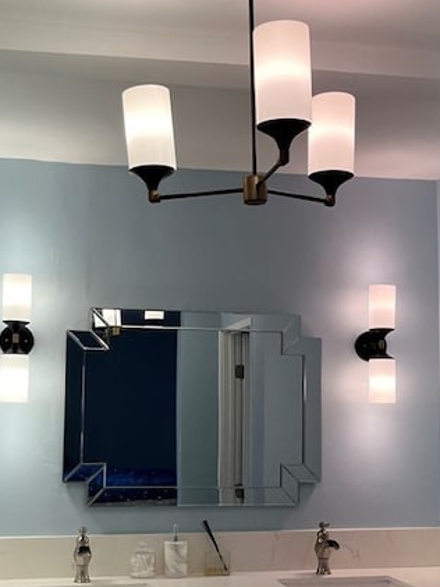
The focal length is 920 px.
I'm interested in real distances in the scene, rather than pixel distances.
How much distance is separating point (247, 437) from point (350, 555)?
0.65m

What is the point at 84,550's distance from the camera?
3382mm

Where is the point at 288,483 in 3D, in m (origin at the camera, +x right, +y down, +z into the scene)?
(0.28, 0.77, 3.72)

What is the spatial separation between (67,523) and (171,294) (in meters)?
1.00

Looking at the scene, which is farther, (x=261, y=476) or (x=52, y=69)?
(x=261, y=476)

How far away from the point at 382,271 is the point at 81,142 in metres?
1.39

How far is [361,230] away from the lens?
3974 mm

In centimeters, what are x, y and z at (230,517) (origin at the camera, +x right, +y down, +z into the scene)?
(4, 90, 366)

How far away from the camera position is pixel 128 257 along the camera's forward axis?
3.73 metres

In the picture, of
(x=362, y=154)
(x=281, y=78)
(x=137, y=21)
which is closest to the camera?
(x=281, y=78)

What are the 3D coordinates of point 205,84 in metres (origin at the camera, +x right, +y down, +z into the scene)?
(-0.04, -0.60, 2.69)

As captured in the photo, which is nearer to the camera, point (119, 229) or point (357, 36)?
point (357, 36)

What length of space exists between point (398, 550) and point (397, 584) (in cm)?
32

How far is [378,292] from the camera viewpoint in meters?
3.80

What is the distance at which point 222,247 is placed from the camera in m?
3.84

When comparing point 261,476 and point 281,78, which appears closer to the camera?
point 281,78

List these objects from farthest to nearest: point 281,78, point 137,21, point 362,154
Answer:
1. point 362,154
2. point 137,21
3. point 281,78

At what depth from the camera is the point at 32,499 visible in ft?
11.5

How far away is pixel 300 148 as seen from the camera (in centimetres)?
346

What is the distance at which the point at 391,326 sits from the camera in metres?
3.78

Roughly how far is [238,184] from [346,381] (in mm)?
937

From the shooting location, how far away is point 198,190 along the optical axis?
12.4 ft

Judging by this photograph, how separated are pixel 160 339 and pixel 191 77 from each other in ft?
4.33
